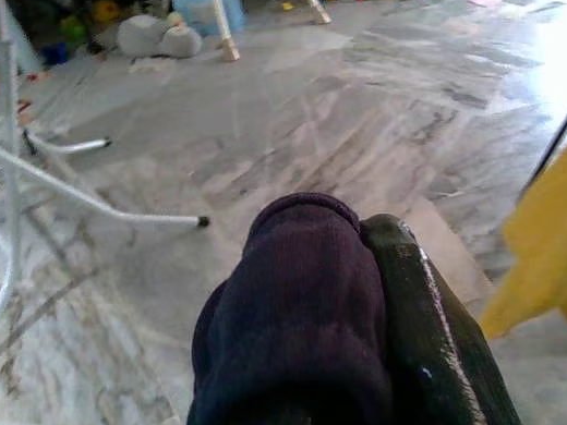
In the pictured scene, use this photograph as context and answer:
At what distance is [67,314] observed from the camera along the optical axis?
1.01 metres

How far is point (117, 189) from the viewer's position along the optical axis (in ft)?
4.23

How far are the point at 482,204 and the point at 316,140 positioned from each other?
20.81 inches

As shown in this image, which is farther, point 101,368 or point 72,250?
point 72,250

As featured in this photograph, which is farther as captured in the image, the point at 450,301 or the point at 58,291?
the point at 58,291

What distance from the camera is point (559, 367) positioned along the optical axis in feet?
2.79

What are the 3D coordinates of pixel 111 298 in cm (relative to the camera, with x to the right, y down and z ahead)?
(-39.4, 19.7, 103.2)

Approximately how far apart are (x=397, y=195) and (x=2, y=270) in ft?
3.35

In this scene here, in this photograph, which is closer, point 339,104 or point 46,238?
point 46,238

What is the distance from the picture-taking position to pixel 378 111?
147.6 centimetres

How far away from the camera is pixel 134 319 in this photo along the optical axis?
98.7 cm

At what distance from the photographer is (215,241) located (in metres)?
1.12

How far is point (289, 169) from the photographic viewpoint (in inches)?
51.12

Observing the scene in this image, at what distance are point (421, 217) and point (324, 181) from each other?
0.29 meters

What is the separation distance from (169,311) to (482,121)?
1.12 m

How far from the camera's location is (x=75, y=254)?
113.0 cm

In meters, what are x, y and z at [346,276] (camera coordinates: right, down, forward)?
(0.009, 0.009, 0.064)

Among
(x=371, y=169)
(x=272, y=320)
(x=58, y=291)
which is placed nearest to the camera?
(x=272, y=320)

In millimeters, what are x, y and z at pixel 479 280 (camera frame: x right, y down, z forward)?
(448, 155, 989)

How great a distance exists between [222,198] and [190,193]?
10.0 centimetres

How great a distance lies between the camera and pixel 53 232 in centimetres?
118.7

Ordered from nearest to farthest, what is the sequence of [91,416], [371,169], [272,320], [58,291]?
1. [272,320]
2. [91,416]
3. [58,291]
4. [371,169]

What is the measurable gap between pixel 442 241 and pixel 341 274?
108.3cm
